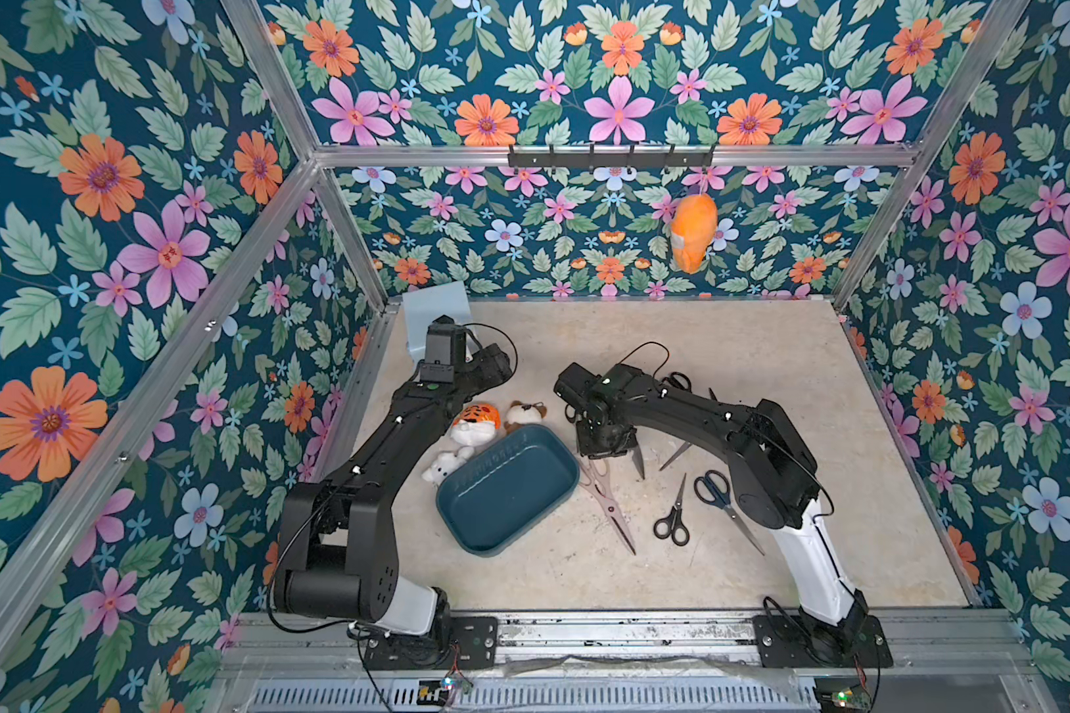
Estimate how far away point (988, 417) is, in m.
0.825
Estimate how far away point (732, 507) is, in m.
0.891
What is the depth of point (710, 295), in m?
1.262
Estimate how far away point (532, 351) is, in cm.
115.1
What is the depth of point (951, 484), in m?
0.906
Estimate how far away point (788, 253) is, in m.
1.168
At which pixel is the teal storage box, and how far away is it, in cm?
(495, 497), 90.8 cm
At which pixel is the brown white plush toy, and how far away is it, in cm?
(519, 414), 98.5 cm
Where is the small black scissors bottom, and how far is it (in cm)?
(674, 525), 86.6 cm
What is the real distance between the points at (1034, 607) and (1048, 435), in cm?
26.9
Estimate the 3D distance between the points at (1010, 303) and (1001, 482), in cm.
29.7
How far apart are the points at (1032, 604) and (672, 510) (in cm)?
55.7
